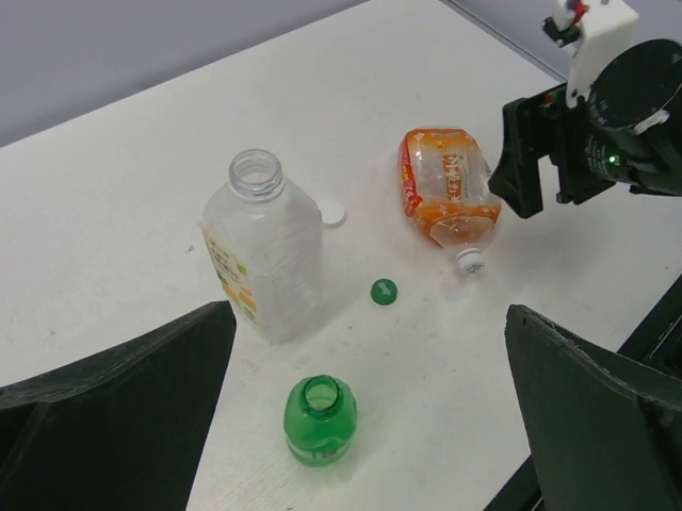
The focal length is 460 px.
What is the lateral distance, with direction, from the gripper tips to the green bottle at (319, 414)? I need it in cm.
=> Left: 4.0 cm
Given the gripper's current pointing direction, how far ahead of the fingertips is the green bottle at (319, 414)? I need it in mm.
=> 38 mm
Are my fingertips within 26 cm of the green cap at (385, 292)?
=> No
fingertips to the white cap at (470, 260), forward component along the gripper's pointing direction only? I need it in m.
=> 0.251 m
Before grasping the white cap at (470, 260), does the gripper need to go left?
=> No
